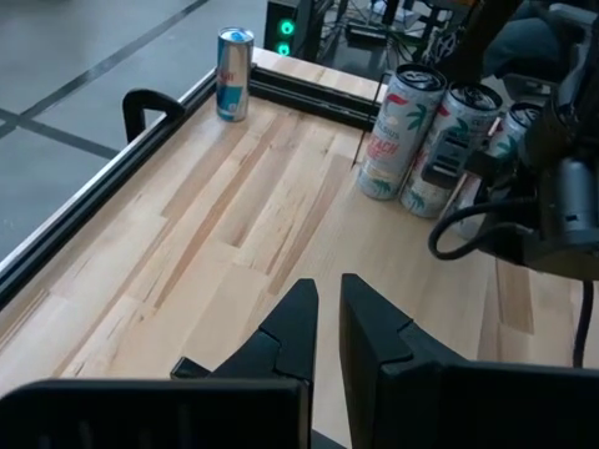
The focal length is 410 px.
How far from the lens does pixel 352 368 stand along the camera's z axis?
3.31 inches

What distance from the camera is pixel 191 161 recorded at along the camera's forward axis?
0.59 meters

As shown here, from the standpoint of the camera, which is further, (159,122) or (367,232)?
(159,122)

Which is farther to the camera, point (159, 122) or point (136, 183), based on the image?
point (159, 122)

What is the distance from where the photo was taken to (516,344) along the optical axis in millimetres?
464

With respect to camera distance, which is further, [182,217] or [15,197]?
[15,197]

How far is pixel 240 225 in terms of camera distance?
52.2 cm

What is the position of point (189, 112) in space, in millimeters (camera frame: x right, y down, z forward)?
(-181, -183, 655)

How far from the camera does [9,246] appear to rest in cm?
140.6

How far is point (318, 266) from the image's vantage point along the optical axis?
0.44 meters

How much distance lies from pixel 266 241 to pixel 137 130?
320mm

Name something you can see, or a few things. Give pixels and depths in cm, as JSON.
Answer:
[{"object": "blue-and-silver can", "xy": [233, 75], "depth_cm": 61.6}]

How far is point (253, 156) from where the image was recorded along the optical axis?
62.1cm

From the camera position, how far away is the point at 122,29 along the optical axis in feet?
8.88

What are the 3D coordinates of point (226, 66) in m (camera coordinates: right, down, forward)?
(-0.111, -0.239, 0.608)

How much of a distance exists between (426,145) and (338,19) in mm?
2409

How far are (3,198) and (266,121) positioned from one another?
1.43 m

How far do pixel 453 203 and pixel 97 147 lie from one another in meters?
1.80
